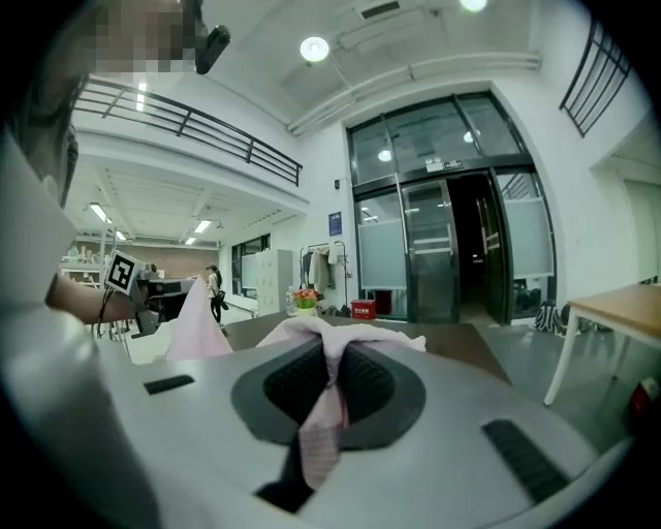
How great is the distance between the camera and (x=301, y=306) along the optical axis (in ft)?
2.947

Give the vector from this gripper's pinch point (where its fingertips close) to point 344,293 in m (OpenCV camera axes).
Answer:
(0.208, 0.587, 2.704)

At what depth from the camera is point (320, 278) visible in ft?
8.381

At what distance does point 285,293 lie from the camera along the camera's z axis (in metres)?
3.387

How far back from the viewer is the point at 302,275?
2.868 meters

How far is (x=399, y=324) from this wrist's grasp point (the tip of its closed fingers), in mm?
757

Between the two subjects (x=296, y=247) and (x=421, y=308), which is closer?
(x=421, y=308)

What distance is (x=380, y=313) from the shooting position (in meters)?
2.868

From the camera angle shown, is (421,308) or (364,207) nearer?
(421,308)

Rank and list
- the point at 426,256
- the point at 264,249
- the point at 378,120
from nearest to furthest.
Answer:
1. the point at 426,256
2. the point at 378,120
3. the point at 264,249

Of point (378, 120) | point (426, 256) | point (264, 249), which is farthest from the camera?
point (264, 249)

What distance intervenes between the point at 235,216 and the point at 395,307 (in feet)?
14.879

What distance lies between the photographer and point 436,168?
2.137 meters

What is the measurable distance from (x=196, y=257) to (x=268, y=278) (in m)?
4.699

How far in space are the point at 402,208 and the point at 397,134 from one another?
68.93 inches

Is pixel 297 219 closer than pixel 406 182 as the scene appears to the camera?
No

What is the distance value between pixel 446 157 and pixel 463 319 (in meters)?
2.863

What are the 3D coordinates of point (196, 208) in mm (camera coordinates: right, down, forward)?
(-2933, -1094, 2616)

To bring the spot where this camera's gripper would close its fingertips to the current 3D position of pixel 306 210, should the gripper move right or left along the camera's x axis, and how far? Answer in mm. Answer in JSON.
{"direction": "left", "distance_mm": 612}

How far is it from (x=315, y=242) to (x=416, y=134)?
3.089m

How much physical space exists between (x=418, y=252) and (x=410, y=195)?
40.32 inches

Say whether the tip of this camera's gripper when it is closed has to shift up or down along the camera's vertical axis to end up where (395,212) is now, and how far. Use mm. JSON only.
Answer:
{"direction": "up", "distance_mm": 919}

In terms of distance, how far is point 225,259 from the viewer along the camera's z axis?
612.6 centimetres

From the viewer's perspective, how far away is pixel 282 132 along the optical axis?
3203 mm

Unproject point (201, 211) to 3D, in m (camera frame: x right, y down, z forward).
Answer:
(-3.225, -1.174, 3.059)

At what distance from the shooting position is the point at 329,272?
2813 mm

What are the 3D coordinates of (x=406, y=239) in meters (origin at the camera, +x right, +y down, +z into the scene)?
(1.236, -0.339, 2.489)
